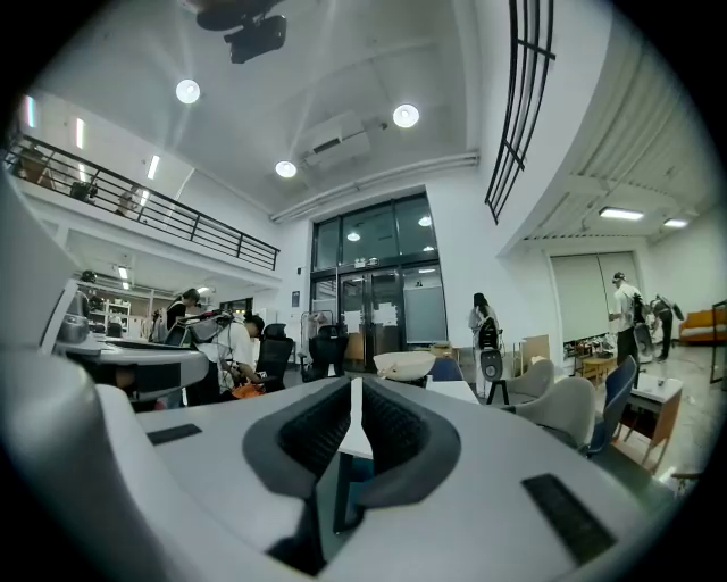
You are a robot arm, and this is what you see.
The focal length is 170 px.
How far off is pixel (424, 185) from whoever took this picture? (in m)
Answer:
3.7
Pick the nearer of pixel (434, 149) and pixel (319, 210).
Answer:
pixel (434, 149)
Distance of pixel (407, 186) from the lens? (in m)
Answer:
3.8
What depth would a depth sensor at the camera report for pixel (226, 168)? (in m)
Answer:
3.3
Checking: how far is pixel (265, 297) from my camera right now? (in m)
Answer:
5.1
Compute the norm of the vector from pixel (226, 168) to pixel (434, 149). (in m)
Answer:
5.5
